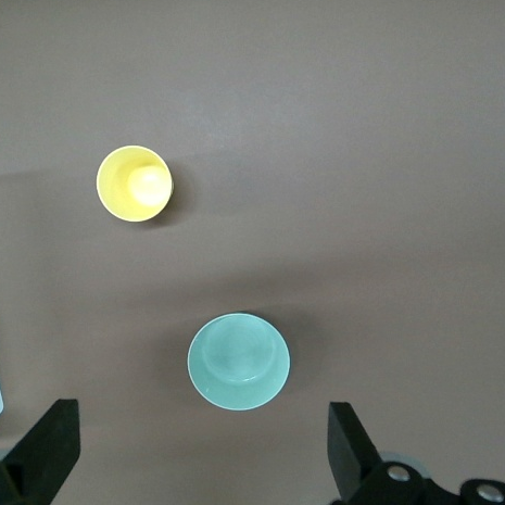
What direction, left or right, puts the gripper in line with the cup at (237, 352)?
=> right
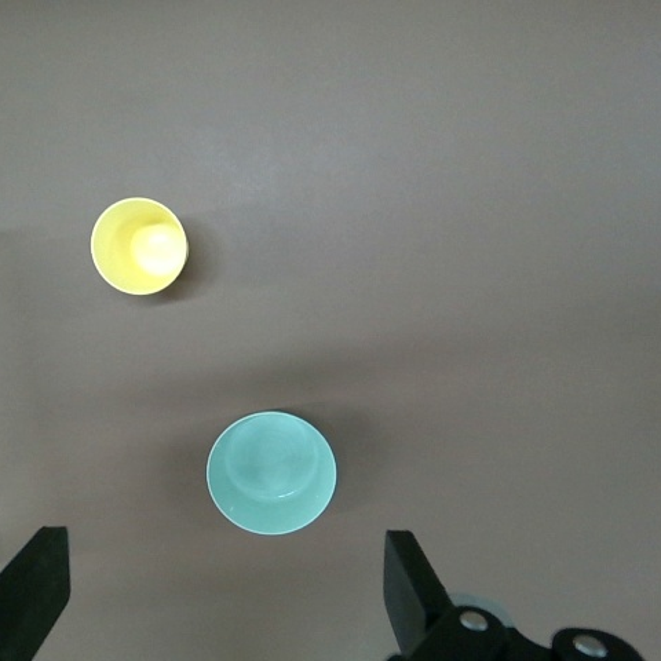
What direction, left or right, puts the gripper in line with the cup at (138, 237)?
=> left
